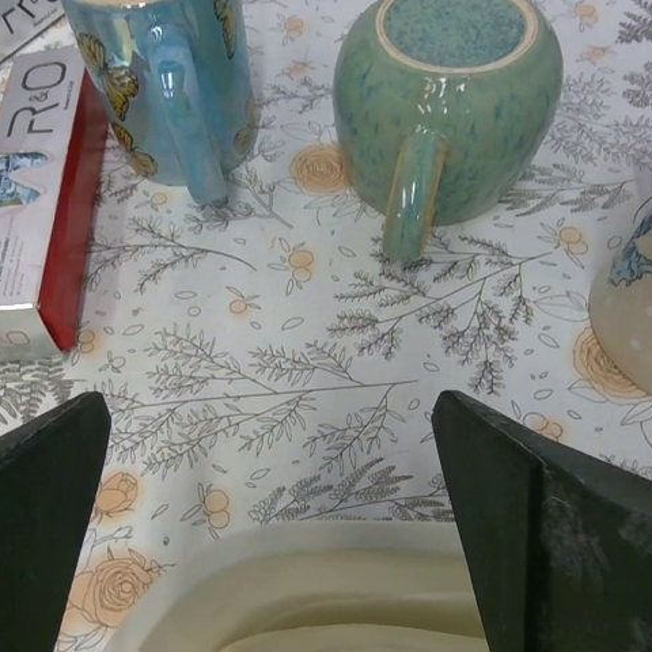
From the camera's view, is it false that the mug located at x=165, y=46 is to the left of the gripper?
No.

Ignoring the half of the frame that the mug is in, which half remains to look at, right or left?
Right.

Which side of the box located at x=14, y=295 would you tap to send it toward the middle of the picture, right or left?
Left.

